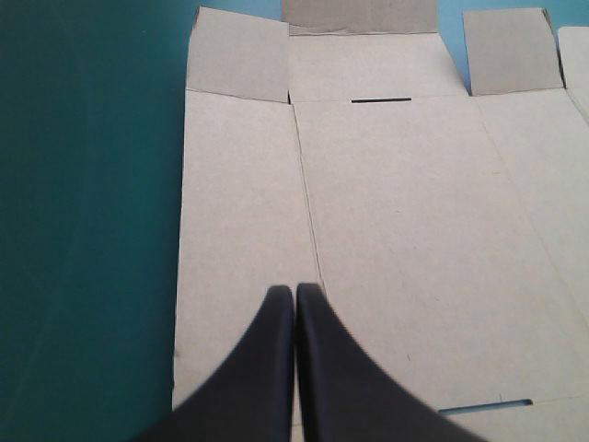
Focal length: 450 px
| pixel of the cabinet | not in view |
| real distance the spot at (169,75) to the spot at (371,22) | 8.5 inches |
| box (x, y) | (396,203) |
